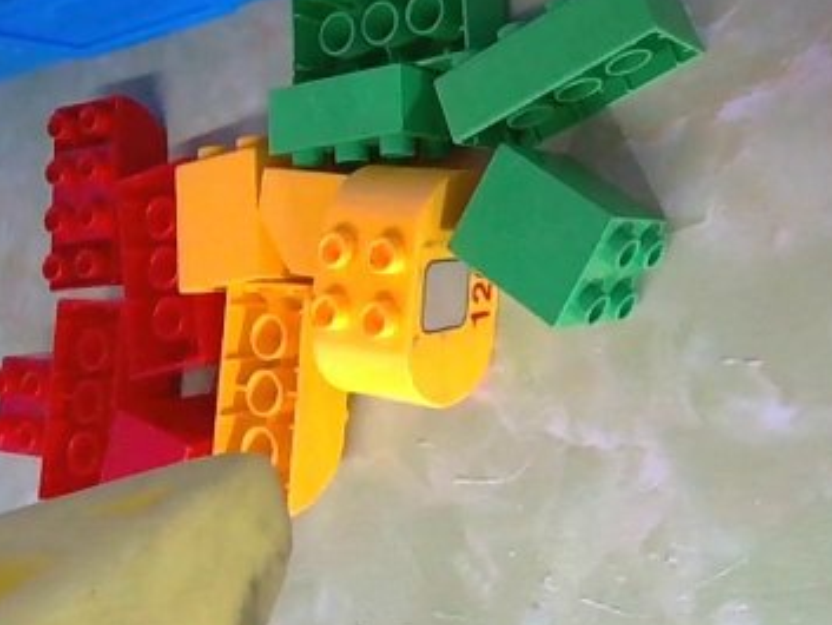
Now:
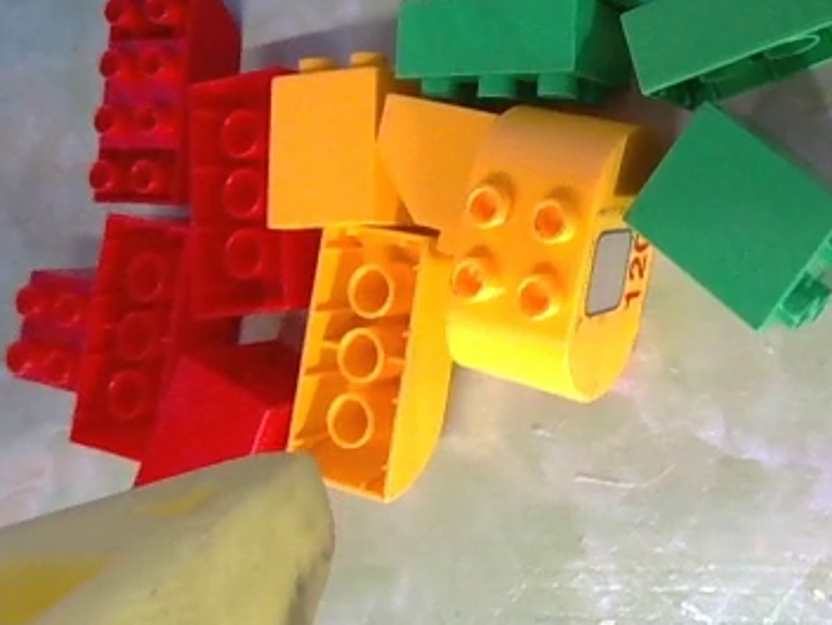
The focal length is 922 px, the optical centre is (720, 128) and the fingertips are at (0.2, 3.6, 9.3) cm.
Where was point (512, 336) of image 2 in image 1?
[361, 355]
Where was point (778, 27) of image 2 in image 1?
[554, 72]
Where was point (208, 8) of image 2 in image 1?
[132, 115]
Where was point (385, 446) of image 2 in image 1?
[286, 468]
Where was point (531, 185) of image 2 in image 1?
[368, 228]
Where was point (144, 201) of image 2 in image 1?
[89, 285]
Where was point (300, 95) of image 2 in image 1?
[198, 178]
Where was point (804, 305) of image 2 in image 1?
[593, 302]
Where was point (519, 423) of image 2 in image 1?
[407, 439]
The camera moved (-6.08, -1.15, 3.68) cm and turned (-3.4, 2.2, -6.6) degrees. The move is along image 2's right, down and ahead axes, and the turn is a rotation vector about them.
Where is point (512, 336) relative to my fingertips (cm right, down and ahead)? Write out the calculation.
Match in image 1: (361, 355)
Lens distortion: small
With the camera's turn undone = (361, 355) rotated by (3.4, -2.2, 6.6) degrees = (303, 256)
Parallax in x = 303 - 512 = -209 px
Pixels from centre = 303 - 720 = -417 px
Depth = (focal length * move right - pixels from centre * move ahead) / parallax = (922 * (-6.08) - (-417) * 3.68) / (-209) = (-5605.76 - (-1534.56)) / (-209) = -4071.2 / (-209) = 19.5 cm
Right of the camera = (x - centre x) * depth / focal length = (512 - 720) * 19.5 / 922 = -4.4 cm
Down from the camera = (y - centre y) * depth / focal length = (336 - 128) * 19.5 / 922 = 4.4 cm
Offset = (right, down, depth) - fingertips = (-4.4, 4.4, 19.5) - (0.2, 3.6, 9.3) = (-4.6, 0.8, 10.2) cm
Between the fingers? no
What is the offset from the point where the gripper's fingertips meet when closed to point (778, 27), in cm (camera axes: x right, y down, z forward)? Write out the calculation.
Match in image 1: (554, 72)
Lens distortion: small
With the camera's turn undone = (554, 72) rotated by (3.4, -2.2, 6.6) degrees = (527, -5)
Parallax in x = 527 - 778 = -251 px
Pixels from centre = 527 - 720 = -193 px
Depth = (focal length * move right - pixels from centre * move ahead) / parallax = (922 * (-6.08) - (-193) * 3.68) / (-251) = (-5605.76 - (-710.24)) / (-251) = -4895.52 / (-251) = 19.5 cm
Right of the camera = (x - centre x) * depth / focal length = (778 - 720) * 19.5 / 922 = 1.2 cm
Down from the camera = (y - centre y) * depth / focal length = (27 - 128) * 19.5 / 922 = -2.1 cm
Offset = (right, down, depth) - fingertips = (1.2, -2.1, 19.5) - (0.2, 3.6, 9.3) = (1.0, -5.7, 10.2) cm
Between the fingers? no
